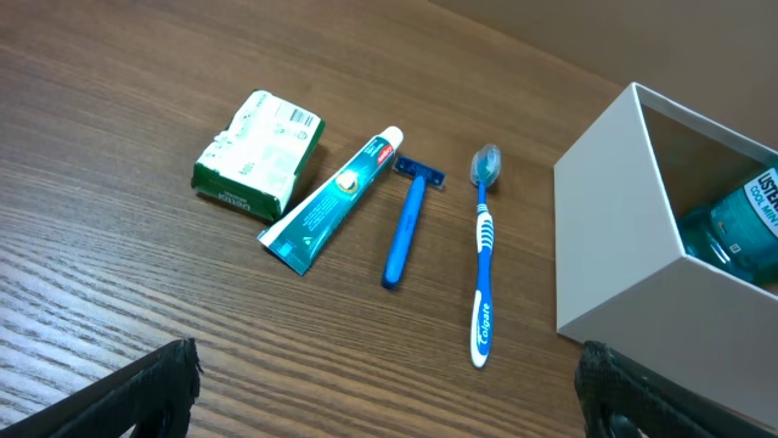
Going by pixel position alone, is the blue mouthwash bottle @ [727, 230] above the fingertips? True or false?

True.

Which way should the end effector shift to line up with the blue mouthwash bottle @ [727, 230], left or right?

Right.

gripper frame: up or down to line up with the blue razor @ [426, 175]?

Down.

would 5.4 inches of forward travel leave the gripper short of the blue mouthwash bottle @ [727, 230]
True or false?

True.

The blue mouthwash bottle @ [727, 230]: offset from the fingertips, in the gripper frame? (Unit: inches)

11.0 inches right, then 3.0 inches down, then 8.5 inches forward.

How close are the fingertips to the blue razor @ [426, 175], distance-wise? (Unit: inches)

9.0 inches.

